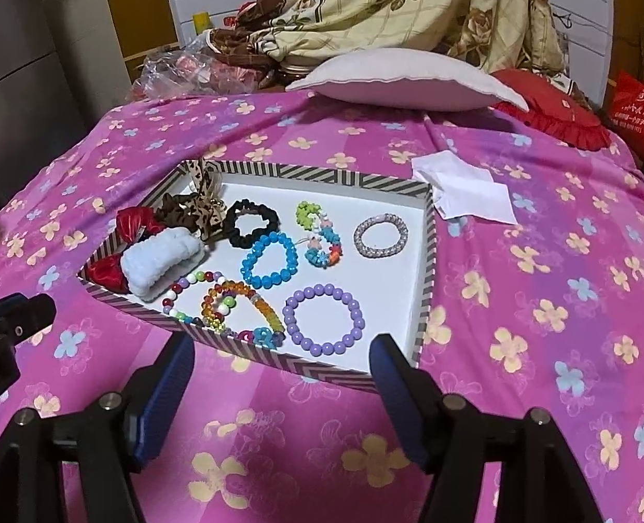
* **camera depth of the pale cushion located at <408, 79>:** 45 centimeters
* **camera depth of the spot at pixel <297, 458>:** 19 centimeters
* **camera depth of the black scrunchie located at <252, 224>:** 35 centimeters
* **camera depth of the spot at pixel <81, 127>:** 112 centimeters
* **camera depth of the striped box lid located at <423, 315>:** 23 centimeters
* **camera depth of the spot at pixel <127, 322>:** 27 centimeters
